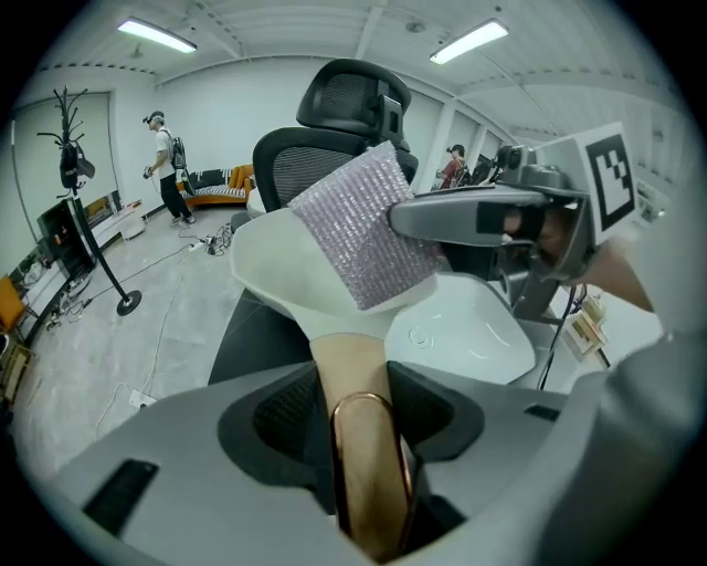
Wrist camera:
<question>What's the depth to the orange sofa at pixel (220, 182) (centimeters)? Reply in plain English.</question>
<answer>The distance between the lens and the orange sofa at pixel (220, 182) is 241.3 centimeters.</answer>
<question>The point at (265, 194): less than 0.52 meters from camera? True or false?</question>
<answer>True</answer>
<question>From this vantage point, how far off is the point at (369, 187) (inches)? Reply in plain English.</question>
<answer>From where the picture was taken, the point at (369, 187) is about 4.6 inches away.</answer>
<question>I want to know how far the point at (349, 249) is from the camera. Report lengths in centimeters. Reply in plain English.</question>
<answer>The camera is separated from the point at (349, 249) by 13.6 centimeters.</answer>
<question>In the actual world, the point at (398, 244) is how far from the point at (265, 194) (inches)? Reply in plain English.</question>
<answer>Measured point to point, the point at (398, 244) and the point at (265, 194) are 13.4 inches apart.</answer>
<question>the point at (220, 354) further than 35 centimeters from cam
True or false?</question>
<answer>False</answer>
